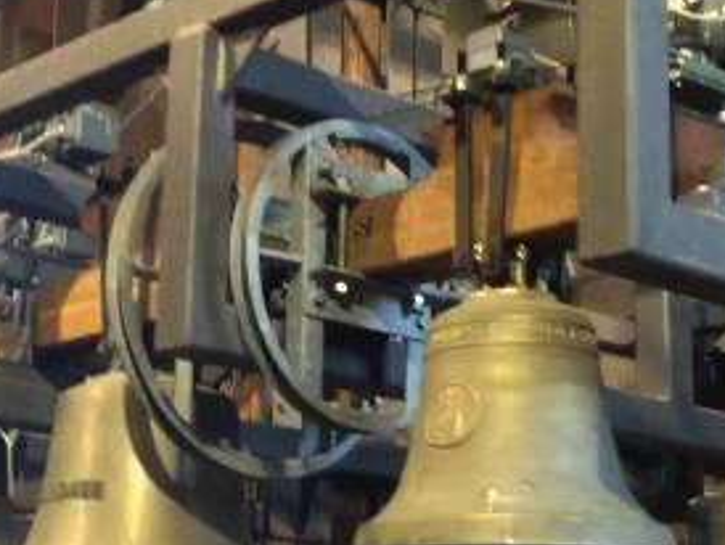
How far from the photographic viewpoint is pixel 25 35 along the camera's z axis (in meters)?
4.71

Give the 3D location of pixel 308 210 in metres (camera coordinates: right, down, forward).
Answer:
(-0.05, -0.06, 1.79)

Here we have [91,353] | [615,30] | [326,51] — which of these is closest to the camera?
[615,30]

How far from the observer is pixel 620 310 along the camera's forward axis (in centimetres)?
456

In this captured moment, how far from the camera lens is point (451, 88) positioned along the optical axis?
1746 millimetres

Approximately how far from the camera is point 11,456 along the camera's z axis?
8.78ft

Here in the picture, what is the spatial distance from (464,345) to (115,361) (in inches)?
21.1

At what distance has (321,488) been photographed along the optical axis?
2641mm

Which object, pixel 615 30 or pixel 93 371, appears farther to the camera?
pixel 93 371

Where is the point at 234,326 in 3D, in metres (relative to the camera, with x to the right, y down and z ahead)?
(-0.12, 0.05, 1.71)

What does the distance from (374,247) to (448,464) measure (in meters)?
0.23

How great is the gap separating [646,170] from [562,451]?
1.41 ft

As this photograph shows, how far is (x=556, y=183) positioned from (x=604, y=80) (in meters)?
0.29

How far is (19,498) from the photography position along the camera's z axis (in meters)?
2.77

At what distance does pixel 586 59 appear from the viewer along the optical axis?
4.58 ft

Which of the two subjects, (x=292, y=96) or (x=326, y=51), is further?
(x=326, y=51)

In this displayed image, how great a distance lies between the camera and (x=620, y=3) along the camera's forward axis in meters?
1.38

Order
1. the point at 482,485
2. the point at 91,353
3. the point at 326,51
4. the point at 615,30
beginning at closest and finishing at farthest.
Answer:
the point at 615,30 → the point at 482,485 → the point at 91,353 → the point at 326,51

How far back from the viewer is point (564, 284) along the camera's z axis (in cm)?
191

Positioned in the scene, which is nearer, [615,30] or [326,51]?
[615,30]

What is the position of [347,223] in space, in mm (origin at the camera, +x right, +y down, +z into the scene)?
(-14, -47, 1831)

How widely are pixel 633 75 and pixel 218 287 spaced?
0.49 meters

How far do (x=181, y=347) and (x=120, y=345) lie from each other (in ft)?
0.58
